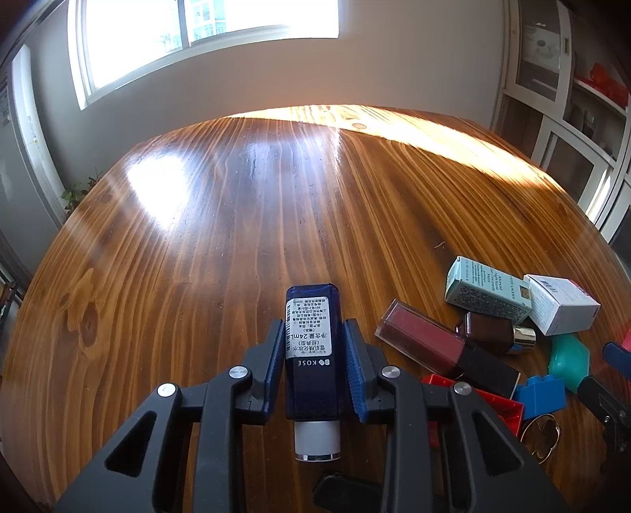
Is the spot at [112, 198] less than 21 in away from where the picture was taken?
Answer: yes
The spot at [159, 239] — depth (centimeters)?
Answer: 19.6
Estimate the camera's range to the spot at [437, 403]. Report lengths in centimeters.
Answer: 6.2
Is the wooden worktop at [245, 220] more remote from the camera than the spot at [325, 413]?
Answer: yes
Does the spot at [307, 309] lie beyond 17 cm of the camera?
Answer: no
